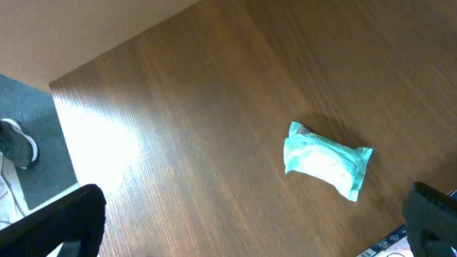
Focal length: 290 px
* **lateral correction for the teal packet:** right
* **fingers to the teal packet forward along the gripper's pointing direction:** 24.4 centimeters
